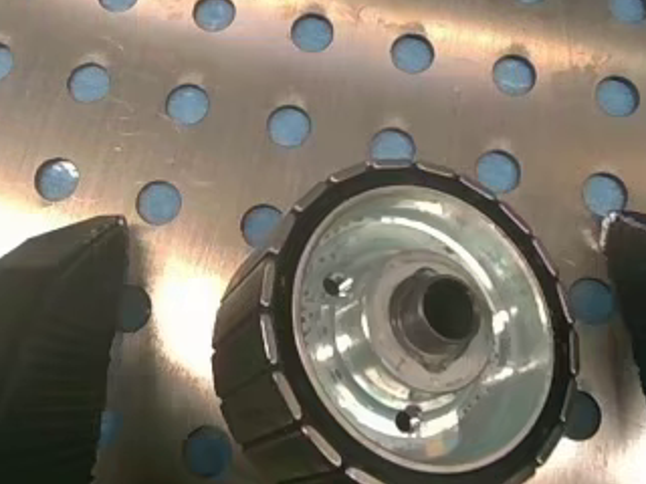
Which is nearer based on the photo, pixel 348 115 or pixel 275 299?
pixel 275 299

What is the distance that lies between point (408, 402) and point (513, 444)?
12 millimetres

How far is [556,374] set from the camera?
9.4 centimetres

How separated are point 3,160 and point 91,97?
1.6 cm

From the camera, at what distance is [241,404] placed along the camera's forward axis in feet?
0.321

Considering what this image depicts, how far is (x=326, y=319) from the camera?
0.295 feet

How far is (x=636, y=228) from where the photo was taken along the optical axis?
97mm

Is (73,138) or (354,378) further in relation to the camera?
(73,138)

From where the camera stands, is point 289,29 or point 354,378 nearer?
point 354,378

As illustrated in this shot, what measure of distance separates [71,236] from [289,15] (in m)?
0.055

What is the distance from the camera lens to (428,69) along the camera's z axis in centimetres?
12.3

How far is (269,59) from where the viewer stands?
4.80 inches

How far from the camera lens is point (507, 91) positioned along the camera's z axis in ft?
0.404

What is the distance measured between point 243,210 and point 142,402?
3.0 cm

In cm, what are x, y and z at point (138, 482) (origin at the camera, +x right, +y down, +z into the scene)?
(-2.4, 3.1, 10.6)

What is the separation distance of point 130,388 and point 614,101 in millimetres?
84

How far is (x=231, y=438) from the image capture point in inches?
4.24

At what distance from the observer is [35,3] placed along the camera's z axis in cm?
12.1

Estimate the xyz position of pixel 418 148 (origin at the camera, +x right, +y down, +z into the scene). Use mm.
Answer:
(14, -14, 121)

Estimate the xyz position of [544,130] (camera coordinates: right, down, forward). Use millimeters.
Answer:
(33, -17, 121)
